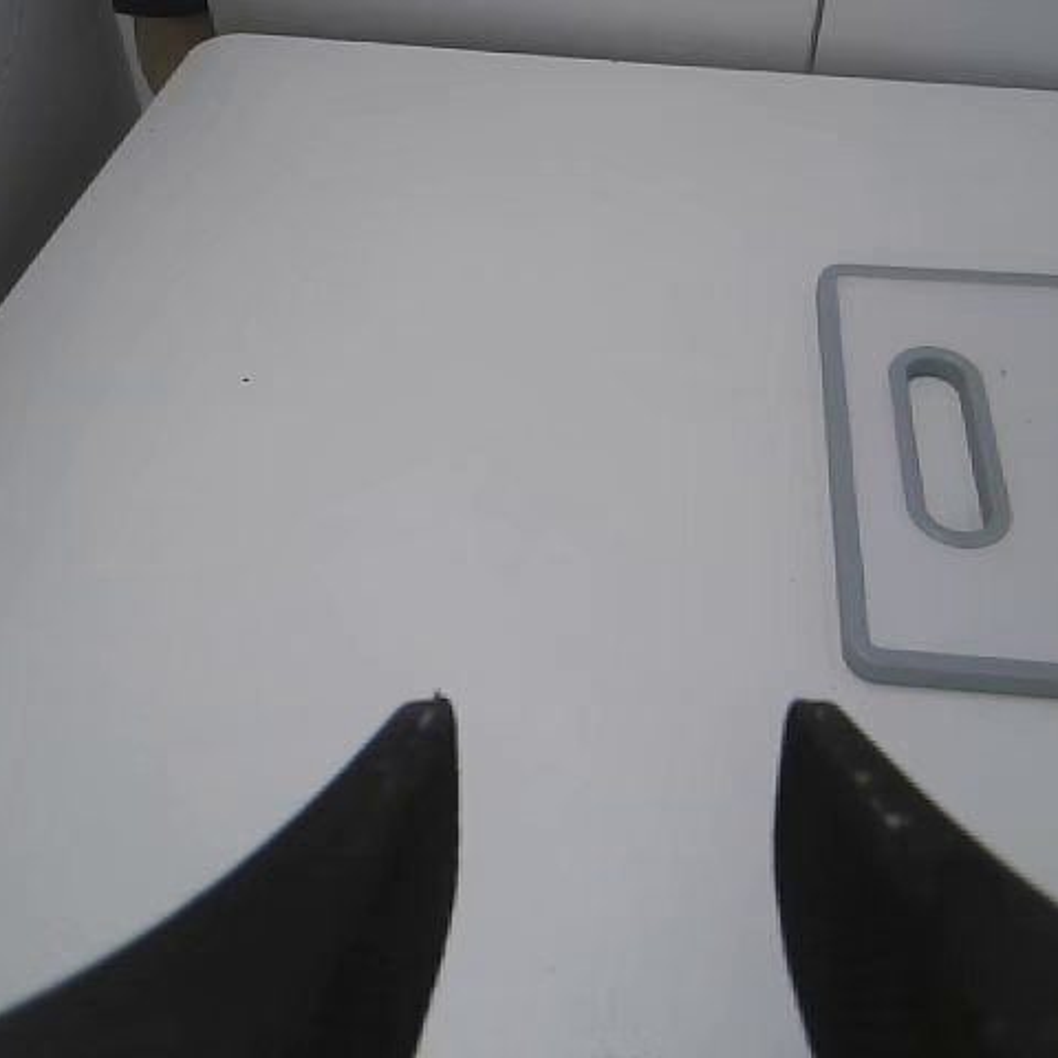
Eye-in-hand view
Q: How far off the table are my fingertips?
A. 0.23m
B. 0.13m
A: A.
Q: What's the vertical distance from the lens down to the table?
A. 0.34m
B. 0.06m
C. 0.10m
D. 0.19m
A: A.
